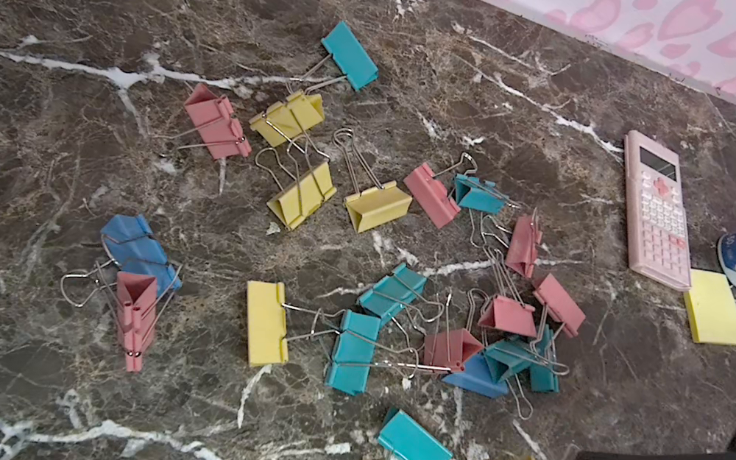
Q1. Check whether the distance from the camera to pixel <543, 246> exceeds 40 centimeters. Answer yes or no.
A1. yes

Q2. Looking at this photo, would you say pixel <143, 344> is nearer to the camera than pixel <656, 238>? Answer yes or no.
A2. yes

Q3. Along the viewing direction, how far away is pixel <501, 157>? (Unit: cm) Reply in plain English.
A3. The camera is separated from pixel <501, 157> by 48.9 centimeters.

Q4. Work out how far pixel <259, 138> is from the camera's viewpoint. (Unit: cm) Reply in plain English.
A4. Pixel <259, 138> lies at roughly 38.5 centimeters from the camera.

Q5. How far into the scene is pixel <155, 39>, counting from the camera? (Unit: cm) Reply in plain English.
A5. Pixel <155, 39> appears at a camera distance of 37.6 centimeters.

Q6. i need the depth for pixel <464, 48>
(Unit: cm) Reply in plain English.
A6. The distance between the camera and pixel <464, 48> comes out to 51.6 centimeters.

